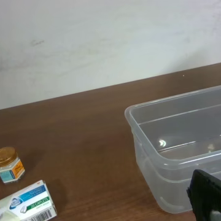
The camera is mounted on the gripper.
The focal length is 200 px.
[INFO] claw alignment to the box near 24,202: 93mm left, 150mm down
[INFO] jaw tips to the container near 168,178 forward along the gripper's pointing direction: 87mm
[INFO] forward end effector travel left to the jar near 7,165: 173mm
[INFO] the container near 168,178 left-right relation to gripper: right
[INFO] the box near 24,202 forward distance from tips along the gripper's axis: 109mm
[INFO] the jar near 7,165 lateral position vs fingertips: 139mm left
